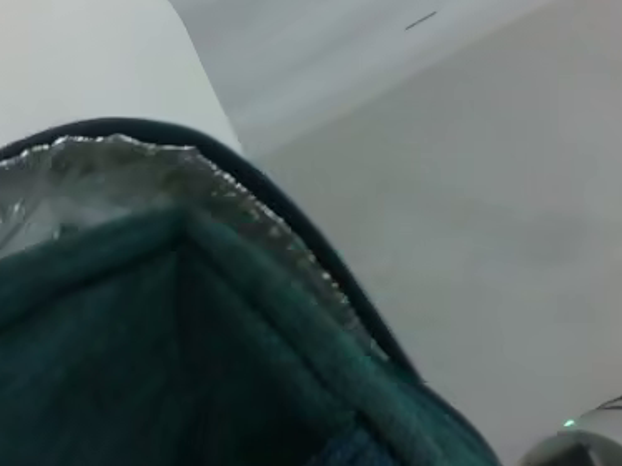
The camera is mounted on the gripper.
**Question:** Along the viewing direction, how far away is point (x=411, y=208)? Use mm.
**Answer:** 1541 mm

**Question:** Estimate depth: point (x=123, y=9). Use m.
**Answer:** 0.729 m

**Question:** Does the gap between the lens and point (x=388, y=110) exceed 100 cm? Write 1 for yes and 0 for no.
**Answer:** 1

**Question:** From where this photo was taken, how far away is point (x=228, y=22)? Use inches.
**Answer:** 36.9 in

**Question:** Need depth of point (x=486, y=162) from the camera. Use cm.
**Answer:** 152.3 cm

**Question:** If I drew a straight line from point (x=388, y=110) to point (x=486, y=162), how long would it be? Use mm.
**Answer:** 163 mm

